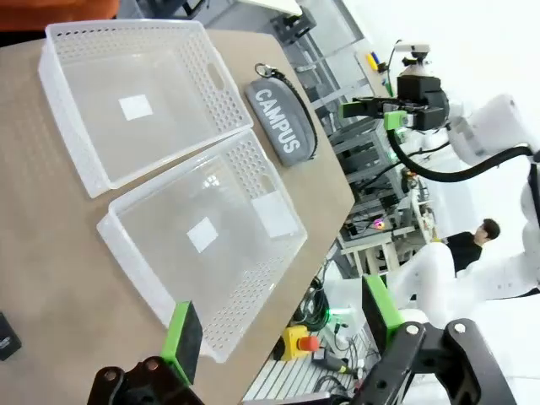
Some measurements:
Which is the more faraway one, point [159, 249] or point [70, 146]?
Point [159, 249]
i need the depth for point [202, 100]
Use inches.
Roughly 19.8 in
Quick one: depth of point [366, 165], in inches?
Roughly 95.6 in
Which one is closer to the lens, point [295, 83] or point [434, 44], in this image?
Point [295, 83]
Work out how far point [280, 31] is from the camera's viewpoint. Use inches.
Roughly 116.8 in
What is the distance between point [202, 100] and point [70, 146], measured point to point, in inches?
Roughly 10.3 in
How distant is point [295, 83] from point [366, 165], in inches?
Roughly 67.7 in
